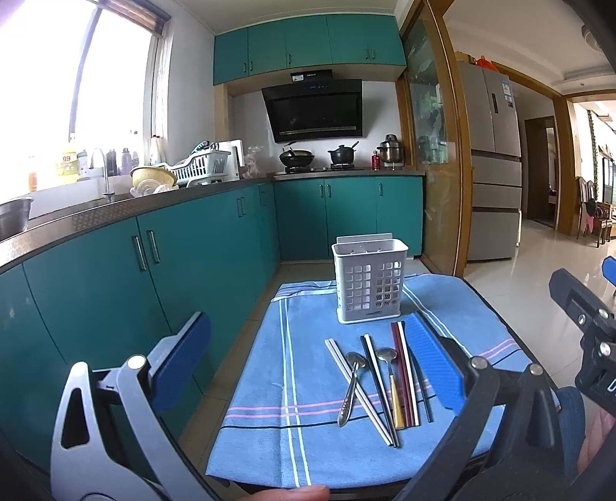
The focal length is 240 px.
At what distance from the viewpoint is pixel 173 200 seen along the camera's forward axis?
0.681 meters

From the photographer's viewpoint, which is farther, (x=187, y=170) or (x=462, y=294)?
(x=187, y=170)

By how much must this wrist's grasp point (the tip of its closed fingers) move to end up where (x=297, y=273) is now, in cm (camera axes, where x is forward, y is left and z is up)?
(182.6, 8.6, -18.6)

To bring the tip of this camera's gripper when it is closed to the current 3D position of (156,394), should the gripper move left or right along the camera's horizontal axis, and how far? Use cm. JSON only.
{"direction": "left", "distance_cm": 5.6}

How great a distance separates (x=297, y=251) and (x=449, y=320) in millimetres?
1731

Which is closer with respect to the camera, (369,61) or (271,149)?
(369,61)

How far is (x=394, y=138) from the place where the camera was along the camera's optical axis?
2074 millimetres

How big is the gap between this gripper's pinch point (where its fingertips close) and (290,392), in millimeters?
265

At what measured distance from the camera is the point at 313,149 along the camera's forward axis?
89.37 inches

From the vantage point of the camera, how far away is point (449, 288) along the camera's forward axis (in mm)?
553

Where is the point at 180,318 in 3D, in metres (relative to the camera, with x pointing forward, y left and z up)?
(0.695, 0.433, -0.246)

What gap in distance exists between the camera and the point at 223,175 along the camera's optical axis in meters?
1.230

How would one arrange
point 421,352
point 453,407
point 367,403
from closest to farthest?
point 453,407, point 421,352, point 367,403

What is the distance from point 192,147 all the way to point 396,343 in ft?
6.207

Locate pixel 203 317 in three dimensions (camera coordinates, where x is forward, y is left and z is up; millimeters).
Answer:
(104, 51, -35)

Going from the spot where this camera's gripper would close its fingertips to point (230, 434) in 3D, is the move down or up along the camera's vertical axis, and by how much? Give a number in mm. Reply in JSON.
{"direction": "down", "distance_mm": 220}

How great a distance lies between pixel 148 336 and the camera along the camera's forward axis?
1.730 ft

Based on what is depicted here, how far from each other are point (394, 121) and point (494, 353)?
2456 millimetres

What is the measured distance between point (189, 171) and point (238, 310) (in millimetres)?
766

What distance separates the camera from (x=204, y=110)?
1710mm

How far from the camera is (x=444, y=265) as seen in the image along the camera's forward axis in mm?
1539

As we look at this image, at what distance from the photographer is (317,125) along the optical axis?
2111 millimetres

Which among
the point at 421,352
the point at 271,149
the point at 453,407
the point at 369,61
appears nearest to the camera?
the point at 453,407

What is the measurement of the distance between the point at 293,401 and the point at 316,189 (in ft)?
5.836

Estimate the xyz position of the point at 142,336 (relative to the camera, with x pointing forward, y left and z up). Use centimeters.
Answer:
(50.4, 45.8, -24.9)

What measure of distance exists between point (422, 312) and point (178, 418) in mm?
819

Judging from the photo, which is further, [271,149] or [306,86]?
[271,149]
